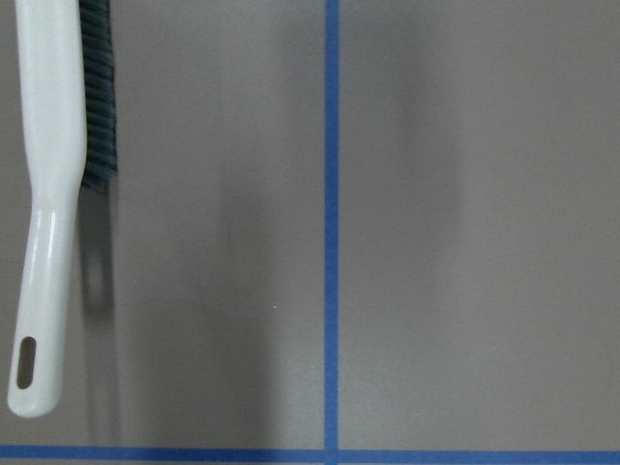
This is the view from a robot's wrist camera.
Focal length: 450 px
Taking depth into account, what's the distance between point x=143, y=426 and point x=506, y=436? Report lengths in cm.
26.1 cm or so.

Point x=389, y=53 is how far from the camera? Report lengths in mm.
The depth is 315 mm.

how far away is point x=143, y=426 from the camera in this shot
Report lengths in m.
Estimated at 0.327 m.

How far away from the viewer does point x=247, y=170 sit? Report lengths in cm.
Roughly 32.1 cm.

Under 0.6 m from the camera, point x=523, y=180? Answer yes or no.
yes

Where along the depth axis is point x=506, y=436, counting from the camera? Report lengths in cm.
Roughly 31.7 cm from the viewpoint.

